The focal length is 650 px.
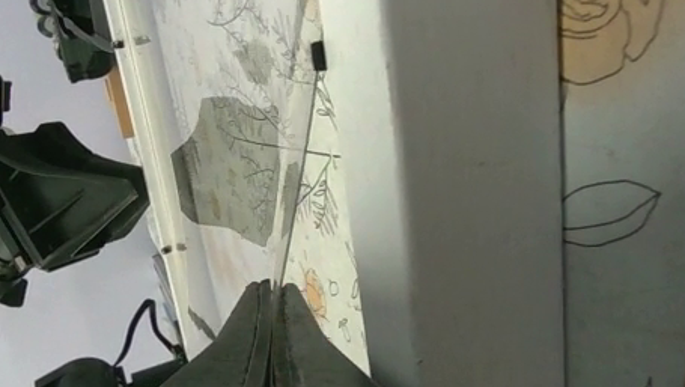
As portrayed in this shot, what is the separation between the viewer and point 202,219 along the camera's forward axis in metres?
0.39

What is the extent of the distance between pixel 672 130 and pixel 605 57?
12mm

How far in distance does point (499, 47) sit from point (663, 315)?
0.04 m

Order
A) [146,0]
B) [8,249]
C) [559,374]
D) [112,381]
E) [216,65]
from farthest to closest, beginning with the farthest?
[112,381] > [8,249] > [146,0] > [216,65] > [559,374]

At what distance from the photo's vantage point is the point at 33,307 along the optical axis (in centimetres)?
84.1

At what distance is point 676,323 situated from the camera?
8.0 cm

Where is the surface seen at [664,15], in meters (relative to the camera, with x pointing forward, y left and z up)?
(0.073, -0.034, 0.019)

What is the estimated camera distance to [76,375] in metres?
0.58

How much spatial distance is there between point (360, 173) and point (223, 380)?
35 mm

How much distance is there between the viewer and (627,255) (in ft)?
0.28

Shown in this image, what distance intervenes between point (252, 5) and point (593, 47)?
0.14 meters

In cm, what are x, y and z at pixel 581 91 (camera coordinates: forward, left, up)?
(8.6, -3.0, 1.3)

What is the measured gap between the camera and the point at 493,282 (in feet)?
0.30

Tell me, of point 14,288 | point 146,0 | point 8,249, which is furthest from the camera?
point 14,288

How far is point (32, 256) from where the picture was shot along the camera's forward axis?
411mm

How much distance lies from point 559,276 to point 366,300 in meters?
0.03

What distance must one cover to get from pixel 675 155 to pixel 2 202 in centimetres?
42.5

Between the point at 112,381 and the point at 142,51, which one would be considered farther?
the point at 112,381

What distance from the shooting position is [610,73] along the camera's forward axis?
8.1 cm

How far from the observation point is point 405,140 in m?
0.08

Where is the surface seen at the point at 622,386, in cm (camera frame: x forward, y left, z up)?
(9.2, -3.8, -2.6)

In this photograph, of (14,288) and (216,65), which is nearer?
(216,65)
